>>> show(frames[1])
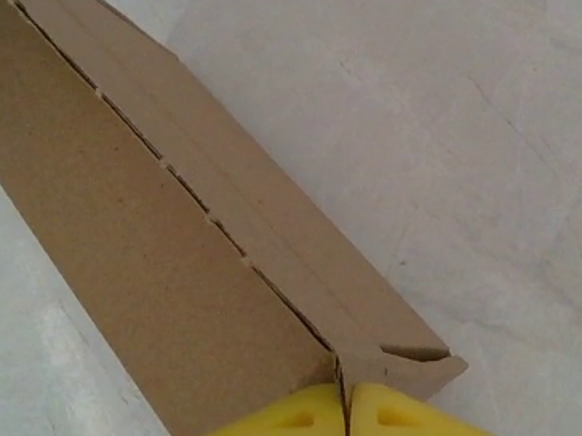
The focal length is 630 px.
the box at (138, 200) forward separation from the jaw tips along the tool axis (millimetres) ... 39
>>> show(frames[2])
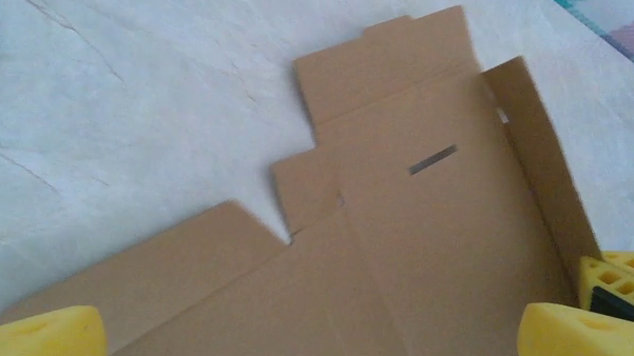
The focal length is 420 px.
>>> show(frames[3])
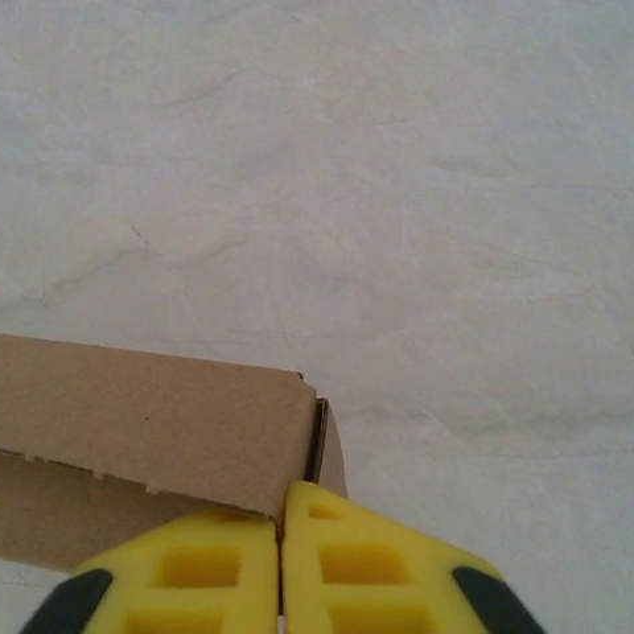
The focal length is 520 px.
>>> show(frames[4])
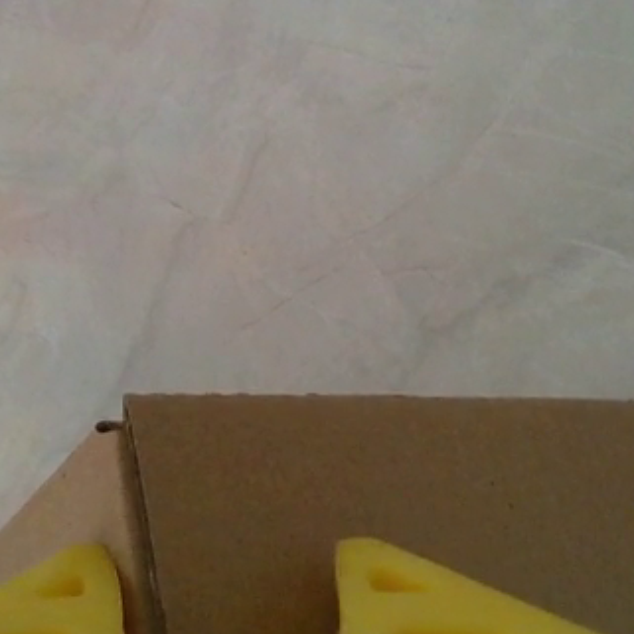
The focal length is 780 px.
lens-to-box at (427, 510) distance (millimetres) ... 105
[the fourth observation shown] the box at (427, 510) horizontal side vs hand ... right
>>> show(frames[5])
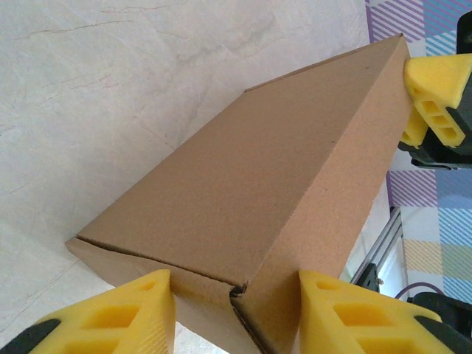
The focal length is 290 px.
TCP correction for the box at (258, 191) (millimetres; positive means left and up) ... (-9, +21)
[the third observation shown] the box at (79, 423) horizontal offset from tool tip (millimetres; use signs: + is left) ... +34
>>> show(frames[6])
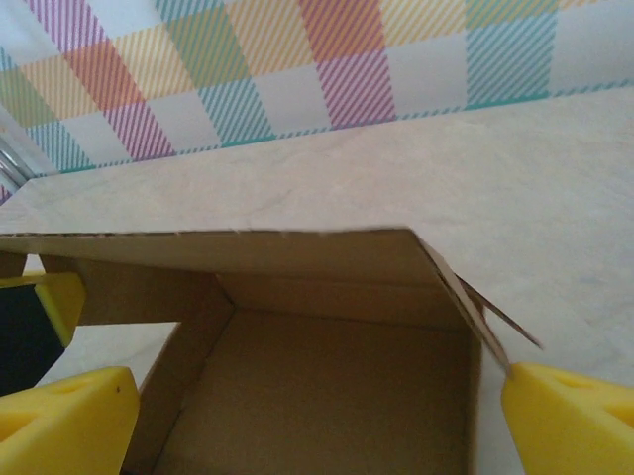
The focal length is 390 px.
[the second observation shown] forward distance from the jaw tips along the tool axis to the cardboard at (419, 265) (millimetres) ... 128
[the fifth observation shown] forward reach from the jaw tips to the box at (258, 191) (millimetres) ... 25
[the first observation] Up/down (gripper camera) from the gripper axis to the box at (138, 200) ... up
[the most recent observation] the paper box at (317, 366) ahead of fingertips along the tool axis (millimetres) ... 135
